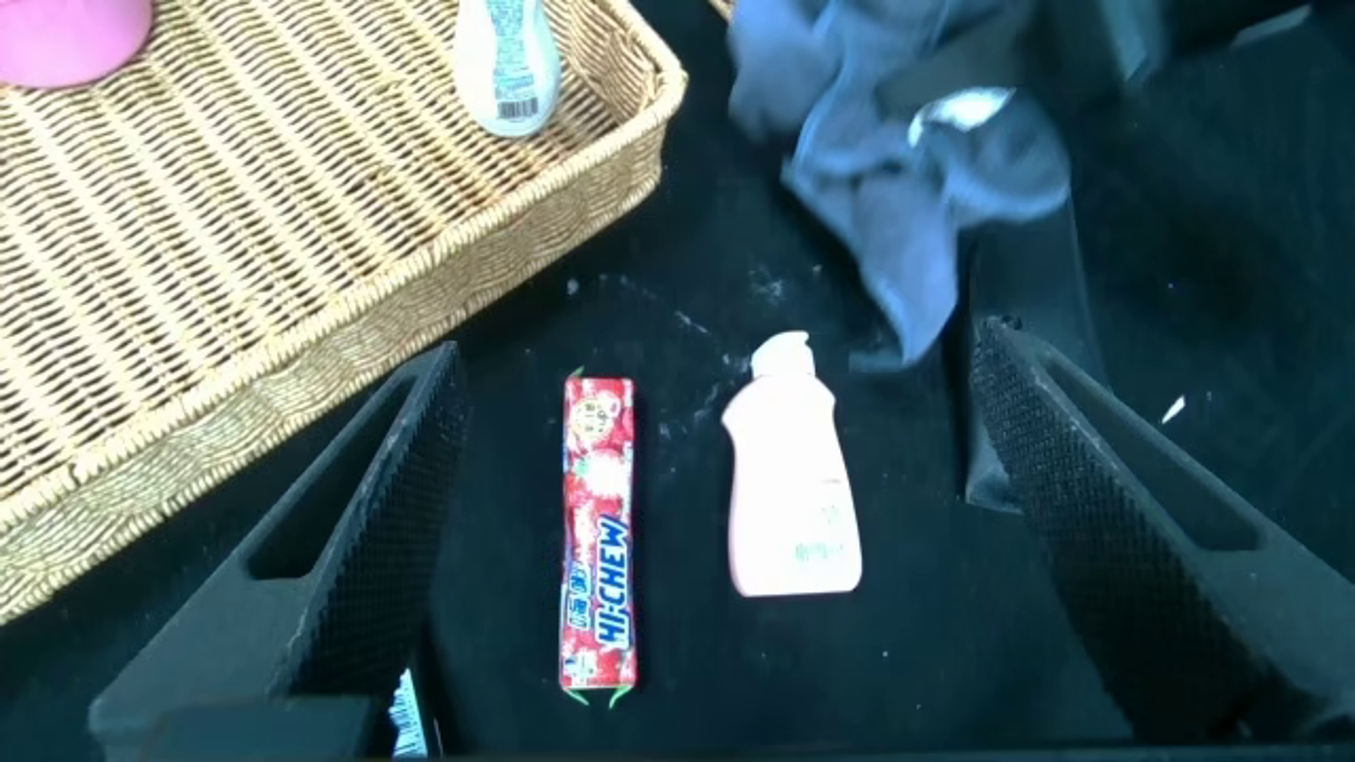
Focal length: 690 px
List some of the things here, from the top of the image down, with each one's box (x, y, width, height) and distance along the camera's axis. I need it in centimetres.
1. wicker basket: [0, 0, 686, 622]; 30.3 cm
2. white plastic bottle: [453, 0, 108, 138]; 29.8 cm
3. blue-gray cloth: [728, 0, 341, 366]; 29.8 cm
4. white plastic bottle: [722, 332, 140, 265]; 27.8 cm
5. red Hi-Chew candy pack: [559, 377, 78, 328]; 26.7 cm

